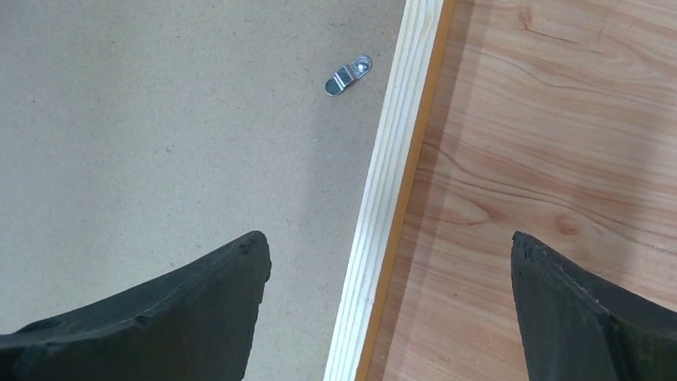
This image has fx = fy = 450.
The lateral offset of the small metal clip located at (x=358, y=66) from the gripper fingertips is 1.3 cm to the left.
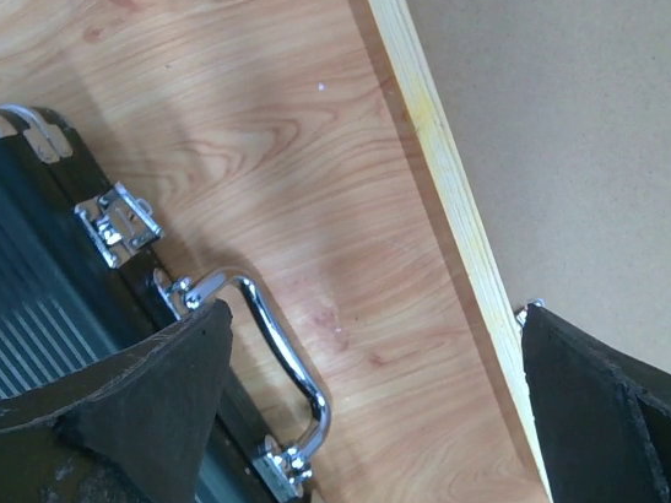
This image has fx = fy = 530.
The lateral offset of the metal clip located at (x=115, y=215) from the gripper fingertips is 10.2 cm to the left.
